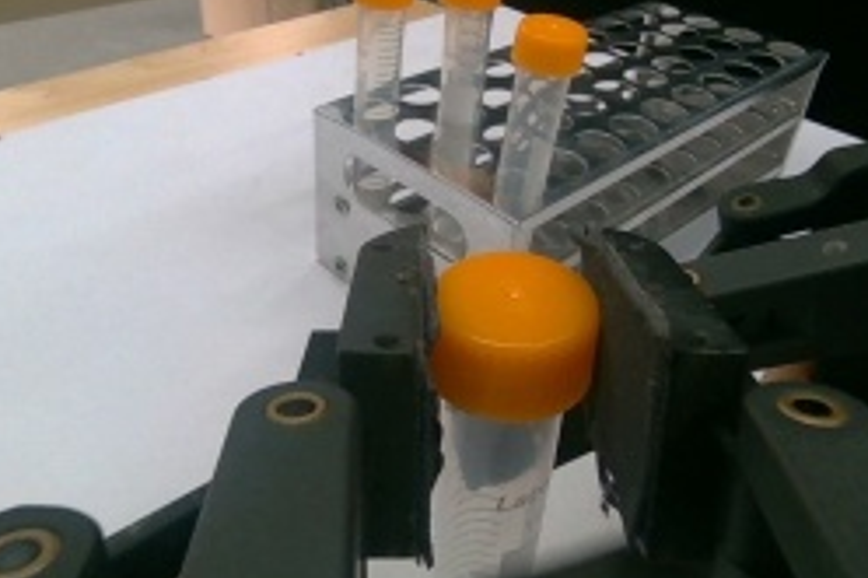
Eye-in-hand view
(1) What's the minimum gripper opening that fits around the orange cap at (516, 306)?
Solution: 19 mm.
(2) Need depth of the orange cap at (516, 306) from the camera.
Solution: 90 mm.
